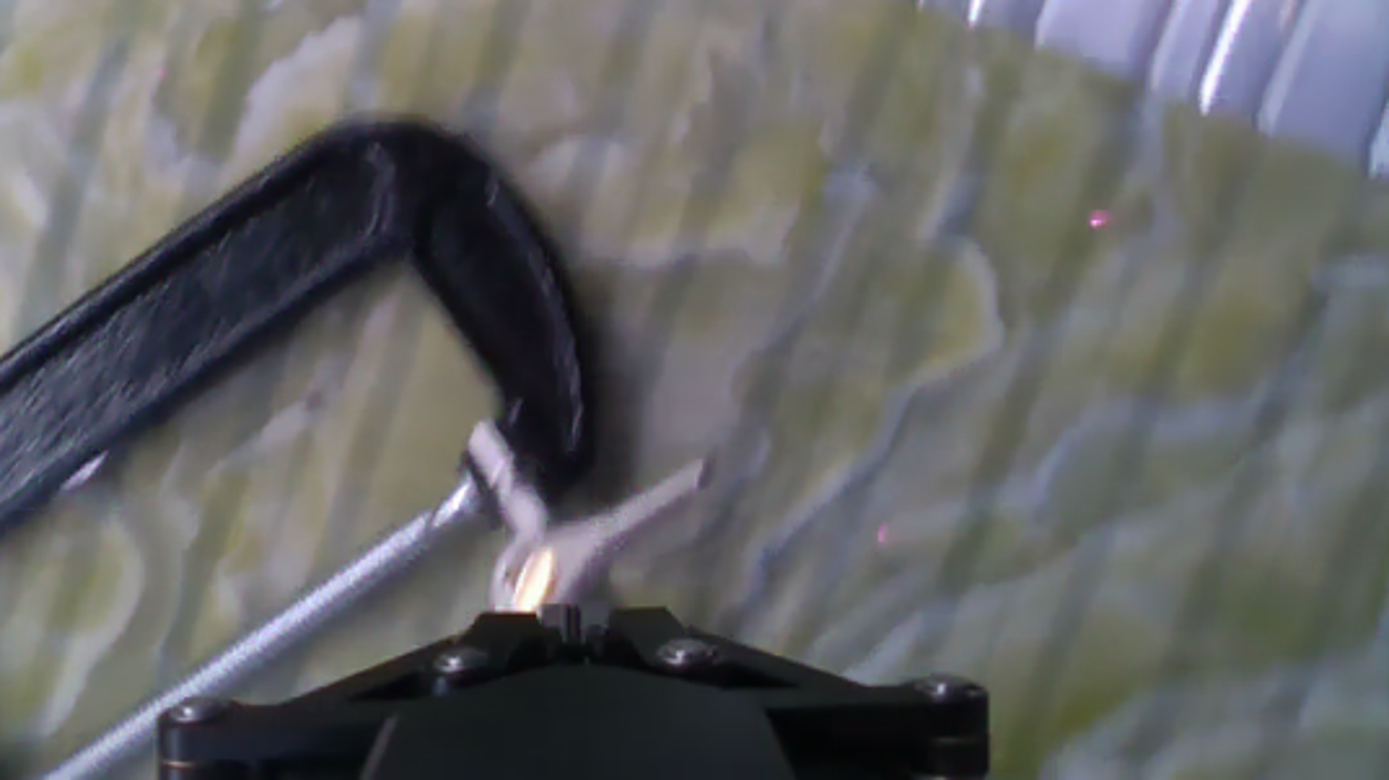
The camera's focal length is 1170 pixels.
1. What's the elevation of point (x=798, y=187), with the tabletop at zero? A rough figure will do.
0 centimetres.
